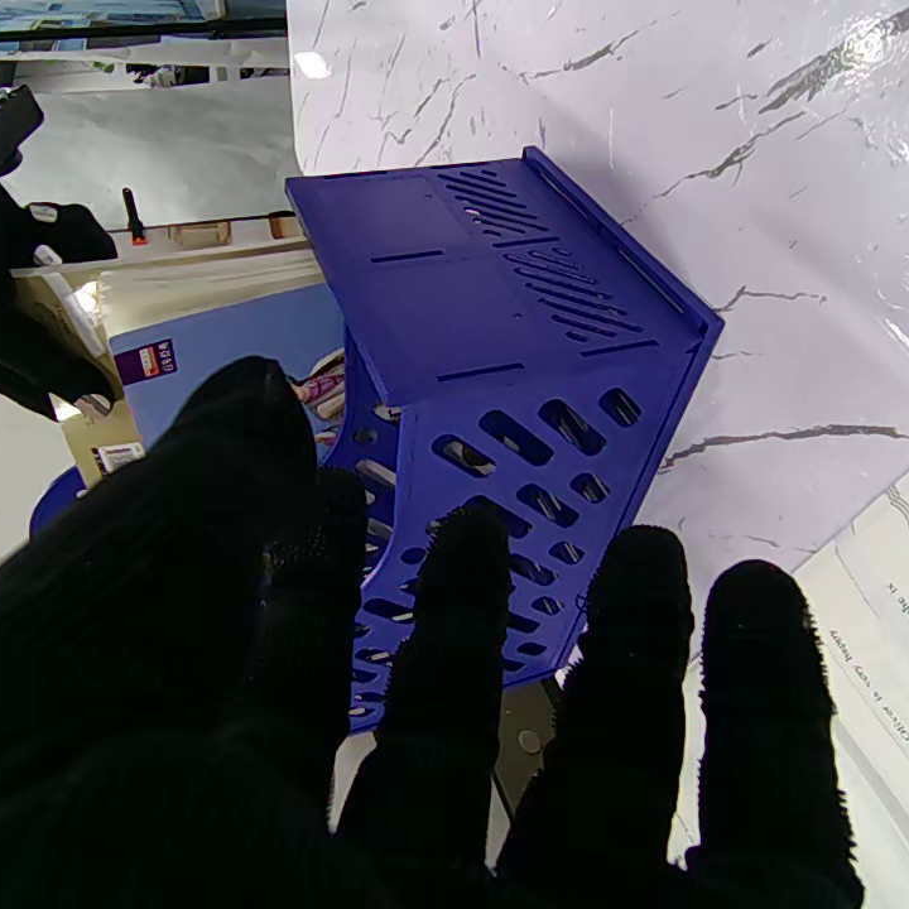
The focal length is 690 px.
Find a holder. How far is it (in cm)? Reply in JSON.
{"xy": [509, 314], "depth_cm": 25.6}
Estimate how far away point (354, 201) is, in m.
0.31
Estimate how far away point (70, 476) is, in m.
0.41
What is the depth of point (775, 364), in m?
0.23
